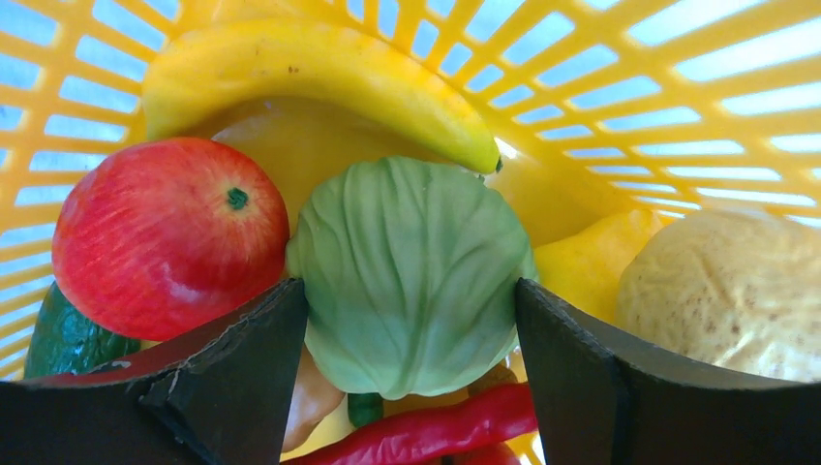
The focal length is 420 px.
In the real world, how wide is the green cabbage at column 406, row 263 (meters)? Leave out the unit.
0.077
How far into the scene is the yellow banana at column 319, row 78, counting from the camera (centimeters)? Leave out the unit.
17.1
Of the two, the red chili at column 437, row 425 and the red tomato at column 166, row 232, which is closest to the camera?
red tomato
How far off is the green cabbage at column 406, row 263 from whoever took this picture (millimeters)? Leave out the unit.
132
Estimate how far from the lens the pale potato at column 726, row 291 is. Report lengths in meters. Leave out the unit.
0.111
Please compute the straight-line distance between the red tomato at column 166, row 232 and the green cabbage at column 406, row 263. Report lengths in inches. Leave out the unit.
2.9
